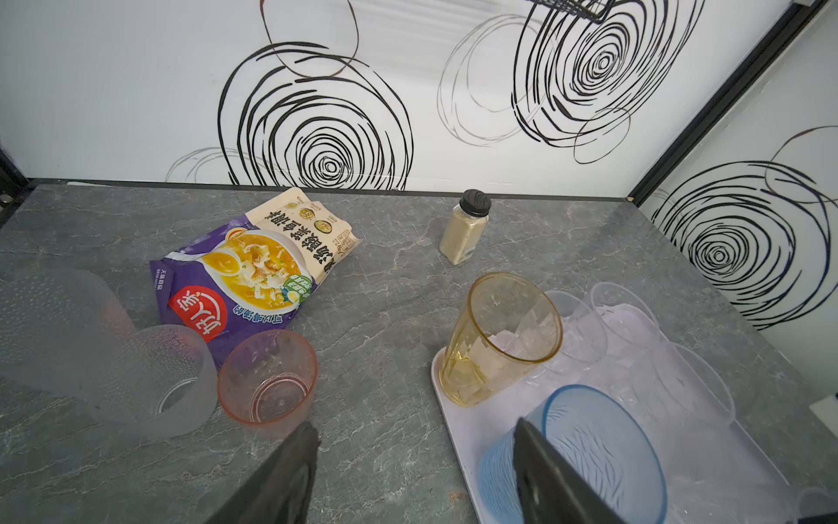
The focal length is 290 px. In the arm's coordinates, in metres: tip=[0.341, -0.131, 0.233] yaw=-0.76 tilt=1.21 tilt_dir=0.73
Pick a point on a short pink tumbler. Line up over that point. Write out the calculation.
Short pink tumbler: at (267, 376)
Spot straight below the gripper: (359, 509)
Offset right in the image ~ -0.107 m
Offset up in the image ~ 0.101 m
Image right, in the arm's axes = (cos(yaw), sin(yaw)) = (cos(-0.76), sin(-0.76)) = (0.725, -0.689)
Image up, in the arm's axes = (-sin(yaw), cos(yaw)) = (0.689, 0.725)
Move = offset right * image right + offset up * image up = -0.107 * (0.725, -0.689) + 0.101 * (0.689, 0.725) = (-0.008, 0.147) m
Target = tip + move = (0.341, -0.131) + (-0.008, 0.147) = (0.333, 0.016) m
Distance to move = sqrt((-0.008)**2 + 0.147**2) = 0.147 m
Lined up before moving (within 0.02 m)? 0.147 >= 0.02, so no
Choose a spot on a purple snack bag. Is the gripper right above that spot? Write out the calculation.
Purple snack bag: at (254, 267)
Spot straight below the gripper: (359, 509)
Offset right in the image ~ -0.158 m
Offset up in the image ~ 0.220 m
Image right, in the arm's axes = (cos(yaw), sin(yaw)) = (cos(-0.76), sin(-0.76)) = (0.725, -0.689)
Image up, in the arm's axes = (-sin(yaw), cos(yaw)) = (0.689, 0.725)
Move = offset right * image right + offset up * image up = -0.158 * (0.725, -0.689) + 0.220 * (0.689, 0.725) = (0.037, 0.268) m
Target = tip + move = (0.341, -0.131) + (0.037, 0.268) = (0.378, 0.137) m
Distance to move = sqrt(0.037**2 + 0.268**2) = 0.271 m
Lined up (within 0.02 m)? 0.271 >= 0.02, so no
